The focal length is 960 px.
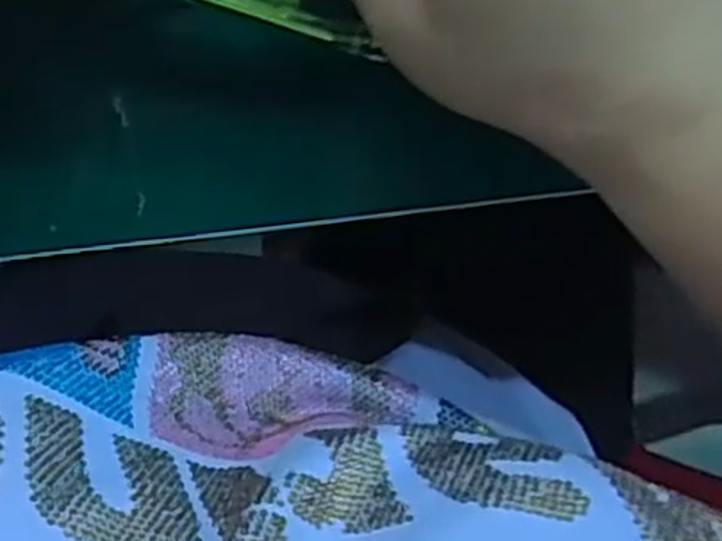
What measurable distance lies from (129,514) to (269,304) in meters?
0.313

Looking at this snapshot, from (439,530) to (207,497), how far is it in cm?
5.3

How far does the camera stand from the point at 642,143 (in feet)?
0.844

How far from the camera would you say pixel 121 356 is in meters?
0.262

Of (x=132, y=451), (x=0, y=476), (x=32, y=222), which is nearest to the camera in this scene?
(x=0, y=476)

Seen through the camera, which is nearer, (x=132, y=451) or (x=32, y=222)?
(x=132, y=451)

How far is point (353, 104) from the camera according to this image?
32.0 cm

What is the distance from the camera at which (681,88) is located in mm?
255

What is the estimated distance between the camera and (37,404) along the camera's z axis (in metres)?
0.223

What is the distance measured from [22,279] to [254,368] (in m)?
0.208

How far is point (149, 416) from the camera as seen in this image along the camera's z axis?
0.836 ft

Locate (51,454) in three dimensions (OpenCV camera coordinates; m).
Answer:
(-0.069, 0.042, 0.210)

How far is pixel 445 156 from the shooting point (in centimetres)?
32.0

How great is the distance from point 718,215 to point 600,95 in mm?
43

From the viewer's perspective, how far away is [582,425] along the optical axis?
0.516m

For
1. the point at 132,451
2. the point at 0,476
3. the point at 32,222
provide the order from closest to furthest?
the point at 0,476 < the point at 132,451 < the point at 32,222

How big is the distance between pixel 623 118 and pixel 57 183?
0.516ft

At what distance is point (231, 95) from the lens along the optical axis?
1.024 feet

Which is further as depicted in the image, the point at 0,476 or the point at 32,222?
the point at 32,222

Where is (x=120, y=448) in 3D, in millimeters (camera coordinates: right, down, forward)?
(-59, 44, 231)

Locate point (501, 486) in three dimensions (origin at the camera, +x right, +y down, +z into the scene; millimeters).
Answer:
(28, 47, 232)
